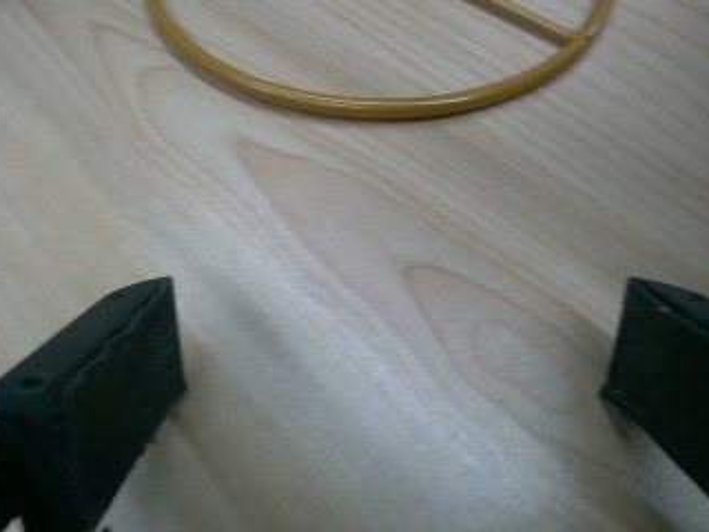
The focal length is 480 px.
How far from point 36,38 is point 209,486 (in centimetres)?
17.0

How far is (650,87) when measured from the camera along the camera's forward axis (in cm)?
16.2

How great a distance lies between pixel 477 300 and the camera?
12.6 centimetres

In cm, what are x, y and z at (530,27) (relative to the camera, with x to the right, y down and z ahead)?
(6.4, -8.7, 17.5)

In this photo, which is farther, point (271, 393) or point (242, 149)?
point (242, 149)

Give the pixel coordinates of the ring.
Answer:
(371, 105)

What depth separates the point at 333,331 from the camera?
122 millimetres

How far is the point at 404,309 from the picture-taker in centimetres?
12.5

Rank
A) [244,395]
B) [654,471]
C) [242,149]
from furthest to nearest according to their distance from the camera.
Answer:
[242,149], [244,395], [654,471]

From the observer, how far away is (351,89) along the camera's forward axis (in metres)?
0.159

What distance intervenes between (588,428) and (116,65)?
0.180 metres

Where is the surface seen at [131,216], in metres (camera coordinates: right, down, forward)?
(-0.064, -0.014, 0.137)

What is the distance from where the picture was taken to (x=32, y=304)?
0.125 meters

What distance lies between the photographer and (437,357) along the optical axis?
0.389 ft

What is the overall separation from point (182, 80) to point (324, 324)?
101 millimetres

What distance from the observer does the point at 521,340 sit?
12.1 centimetres

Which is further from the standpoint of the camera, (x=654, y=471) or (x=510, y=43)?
(x=510, y=43)

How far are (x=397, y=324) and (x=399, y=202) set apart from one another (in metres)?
0.037
